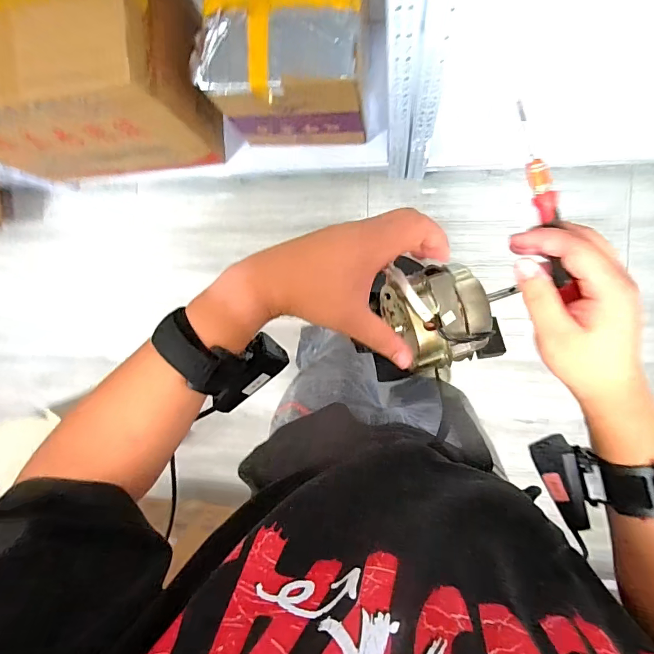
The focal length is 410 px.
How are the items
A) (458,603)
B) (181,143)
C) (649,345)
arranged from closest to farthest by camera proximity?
(458,603) → (181,143) → (649,345)

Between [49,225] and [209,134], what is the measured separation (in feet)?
2.714

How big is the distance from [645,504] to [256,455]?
1.400 feet

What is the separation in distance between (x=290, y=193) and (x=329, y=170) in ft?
0.536

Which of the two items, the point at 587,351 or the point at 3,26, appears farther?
the point at 3,26

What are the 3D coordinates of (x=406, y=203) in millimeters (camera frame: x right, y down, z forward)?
(261, -402, 1349)

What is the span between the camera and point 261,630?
208 millimetres

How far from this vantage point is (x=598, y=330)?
0.266 meters

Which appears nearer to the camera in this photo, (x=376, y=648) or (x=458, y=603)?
(x=376, y=648)

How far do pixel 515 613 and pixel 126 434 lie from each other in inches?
10.40

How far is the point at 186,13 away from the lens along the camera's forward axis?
1.011 meters

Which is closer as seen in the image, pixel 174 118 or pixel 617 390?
pixel 617 390

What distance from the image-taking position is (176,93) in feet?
3.358

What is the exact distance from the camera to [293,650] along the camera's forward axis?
0.198 m

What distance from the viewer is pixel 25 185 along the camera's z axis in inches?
58.92

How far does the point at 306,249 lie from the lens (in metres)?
0.297

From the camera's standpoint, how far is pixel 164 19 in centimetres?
93.3

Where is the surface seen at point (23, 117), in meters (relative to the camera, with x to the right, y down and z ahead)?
(-0.676, -0.468, 0.970)

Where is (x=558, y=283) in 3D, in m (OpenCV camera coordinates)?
(0.169, -0.032, 0.296)

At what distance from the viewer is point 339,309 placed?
29.3cm

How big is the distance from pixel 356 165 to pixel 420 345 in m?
1.226

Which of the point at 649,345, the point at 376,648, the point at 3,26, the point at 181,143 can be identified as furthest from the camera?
the point at 649,345

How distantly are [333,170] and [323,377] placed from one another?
3.275ft
